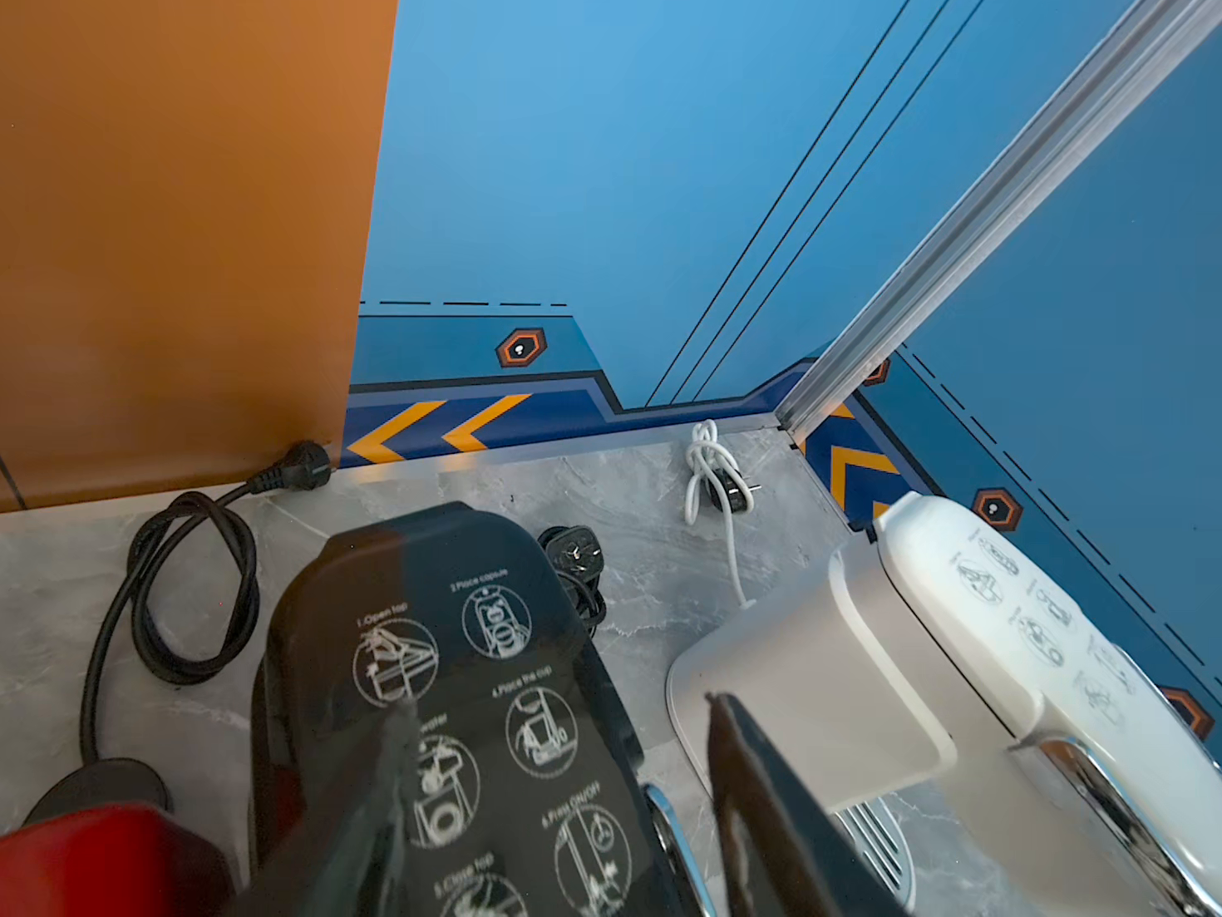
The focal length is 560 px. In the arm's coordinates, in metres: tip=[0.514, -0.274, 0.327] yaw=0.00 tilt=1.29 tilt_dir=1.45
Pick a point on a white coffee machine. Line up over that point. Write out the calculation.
White coffee machine: pixel (952, 697)
Spot straight below the gripper: below the picture
Error right in the picture ≈ 0.248 m
Error up in the picture ≈ 0.071 m
Picture right, in the arm's axes = (cos(yaw), sin(yaw)) = (cos(0.00), sin(0.00)) = (1.000, 0.000)
Picture up, in the arm's axes = (-sin(yaw), cos(yaw)) = (0.000, 1.000)
Move = error right · picture right + error up · picture up = 0.248 · (1.000, 0.000) + 0.071 · (0.000, 1.000) = (0.248, 0.071) m
Target = tip + move = (0.514, -0.274) + (0.248, 0.071) = (0.762, -0.203) m
Length of the move = √(0.248² + 0.071²) = 0.258 m
Lined up before the move (within 0.02 m)? 0.258 ≥ 0.02, so no
